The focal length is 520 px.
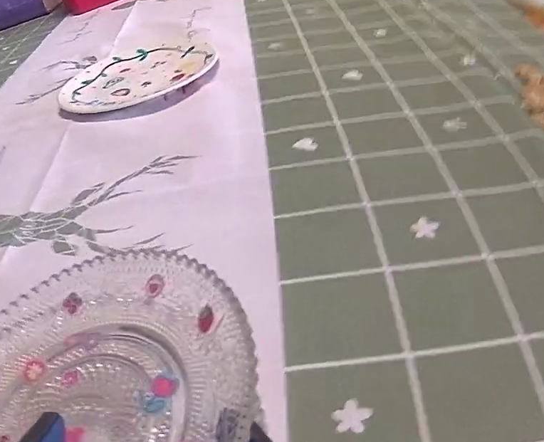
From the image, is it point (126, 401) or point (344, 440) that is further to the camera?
point (344, 440)

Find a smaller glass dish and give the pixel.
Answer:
(112,425)

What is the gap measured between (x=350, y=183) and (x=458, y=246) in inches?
2.82

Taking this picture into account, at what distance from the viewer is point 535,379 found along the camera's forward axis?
0.578 feet

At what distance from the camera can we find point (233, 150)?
1.080 feet

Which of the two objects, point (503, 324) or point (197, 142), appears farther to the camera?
point (197, 142)

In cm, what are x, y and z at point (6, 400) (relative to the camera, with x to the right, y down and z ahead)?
(-8.2, 5.6, 14.5)

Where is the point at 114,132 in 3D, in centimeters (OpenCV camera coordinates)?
(-11.3, -6.8, 37.9)

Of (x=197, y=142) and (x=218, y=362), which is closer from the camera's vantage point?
(x=218, y=362)

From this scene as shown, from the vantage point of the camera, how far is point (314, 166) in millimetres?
303

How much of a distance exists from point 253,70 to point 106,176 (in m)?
0.166

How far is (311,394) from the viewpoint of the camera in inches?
7.32

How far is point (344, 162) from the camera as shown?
0.987 ft

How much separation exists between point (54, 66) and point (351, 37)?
330 mm

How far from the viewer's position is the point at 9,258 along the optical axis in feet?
0.903

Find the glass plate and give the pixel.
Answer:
[112, 333]

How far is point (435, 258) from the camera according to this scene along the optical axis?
0.763 feet

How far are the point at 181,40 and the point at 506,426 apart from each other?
1.483 feet

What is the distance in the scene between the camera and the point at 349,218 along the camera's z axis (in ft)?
0.856
